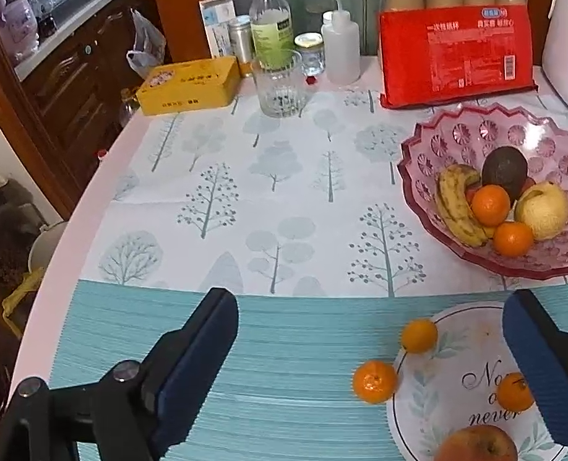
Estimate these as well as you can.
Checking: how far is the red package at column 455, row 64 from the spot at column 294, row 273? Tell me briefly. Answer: Roughly 15.7 in in a straight line.
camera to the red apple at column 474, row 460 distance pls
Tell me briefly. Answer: About 9.1 in from the camera.
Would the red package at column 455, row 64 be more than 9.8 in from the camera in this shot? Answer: Yes
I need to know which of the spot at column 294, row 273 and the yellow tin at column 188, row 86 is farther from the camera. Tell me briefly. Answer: The yellow tin at column 188, row 86 lies farther out.
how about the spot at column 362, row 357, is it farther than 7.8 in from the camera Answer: Yes
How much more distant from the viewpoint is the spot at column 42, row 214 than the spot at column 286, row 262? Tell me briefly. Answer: The spot at column 42, row 214 is farther by 35.9 in.
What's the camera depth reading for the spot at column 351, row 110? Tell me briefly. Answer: 23.1 in or so.
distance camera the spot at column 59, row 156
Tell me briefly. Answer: Looks like 48.3 in.
